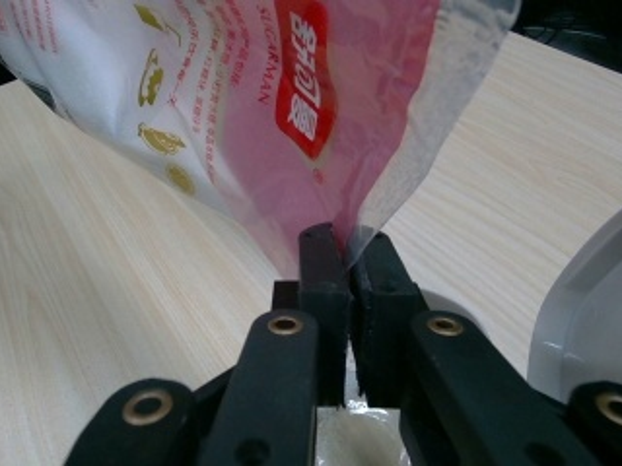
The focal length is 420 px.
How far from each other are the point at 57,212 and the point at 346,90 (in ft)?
1.069

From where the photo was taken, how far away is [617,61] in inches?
58.05

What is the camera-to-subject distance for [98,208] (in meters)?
0.336

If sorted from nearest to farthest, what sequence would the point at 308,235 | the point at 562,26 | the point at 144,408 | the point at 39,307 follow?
the point at 144,408, the point at 308,235, the point at 39,307, the point at 562,26

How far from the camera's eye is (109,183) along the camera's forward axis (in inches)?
13.90

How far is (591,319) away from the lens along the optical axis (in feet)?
0.380

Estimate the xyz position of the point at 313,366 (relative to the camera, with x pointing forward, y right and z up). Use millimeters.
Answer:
(62, 0, -19)

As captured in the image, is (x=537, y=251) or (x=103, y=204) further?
(x=103, y=204)

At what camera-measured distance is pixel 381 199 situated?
3.52 inches

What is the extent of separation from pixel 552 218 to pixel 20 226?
1.326 feet

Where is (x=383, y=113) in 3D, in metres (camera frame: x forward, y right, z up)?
(0.083, 0.014, 0.023)

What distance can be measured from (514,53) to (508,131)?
0.440ft

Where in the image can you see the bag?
(280, 96)

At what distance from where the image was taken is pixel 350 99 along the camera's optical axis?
0.289ft

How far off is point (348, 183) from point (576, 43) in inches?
73.77

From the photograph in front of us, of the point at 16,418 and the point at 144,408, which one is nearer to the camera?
the point at 144,408

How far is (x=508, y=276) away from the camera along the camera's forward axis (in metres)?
0.276

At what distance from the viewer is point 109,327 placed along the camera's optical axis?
0.268 meters
